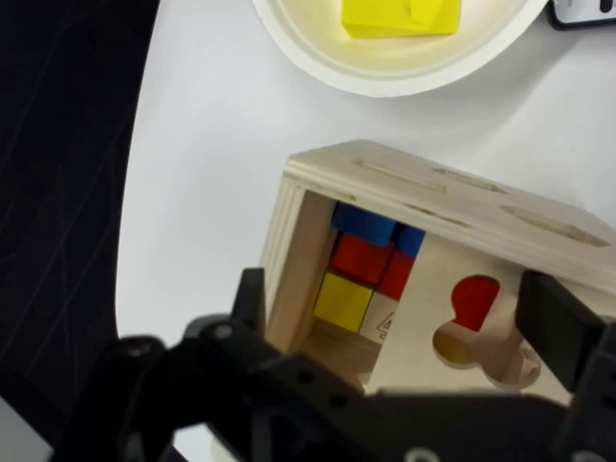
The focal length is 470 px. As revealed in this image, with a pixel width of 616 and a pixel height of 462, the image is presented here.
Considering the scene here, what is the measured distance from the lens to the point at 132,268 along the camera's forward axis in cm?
36.1

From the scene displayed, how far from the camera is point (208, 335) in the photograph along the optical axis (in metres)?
0.113

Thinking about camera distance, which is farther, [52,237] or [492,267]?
[52,237]

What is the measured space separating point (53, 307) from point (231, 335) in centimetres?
146.1

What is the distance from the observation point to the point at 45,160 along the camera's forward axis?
126.1 cm

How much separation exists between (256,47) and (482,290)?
20.4 cm

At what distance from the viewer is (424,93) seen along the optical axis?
279 millimetres

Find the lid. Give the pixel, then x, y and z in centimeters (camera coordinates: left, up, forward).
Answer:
(407, 347), at (-4.3, -5.0, 20.4)

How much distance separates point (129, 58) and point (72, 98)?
201 millimetres

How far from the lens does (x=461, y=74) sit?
221 mm

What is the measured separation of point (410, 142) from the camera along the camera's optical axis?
0.941 ft

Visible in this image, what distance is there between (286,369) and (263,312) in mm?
50

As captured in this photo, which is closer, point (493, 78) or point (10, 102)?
point (493, 78)

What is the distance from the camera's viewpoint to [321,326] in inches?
12.40

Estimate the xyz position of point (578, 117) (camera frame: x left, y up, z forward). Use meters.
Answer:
(-0.147, 0.062, 0.258)

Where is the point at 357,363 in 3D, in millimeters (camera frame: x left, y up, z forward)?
(-31, -82, 291)

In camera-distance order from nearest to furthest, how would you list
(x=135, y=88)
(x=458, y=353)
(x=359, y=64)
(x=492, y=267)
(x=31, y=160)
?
(x=492, y=267)
(x=458, y=353)
(x=359, y=64)
(x=135, y=88)
(x=31, y=160)

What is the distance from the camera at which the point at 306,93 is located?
11.73 inches
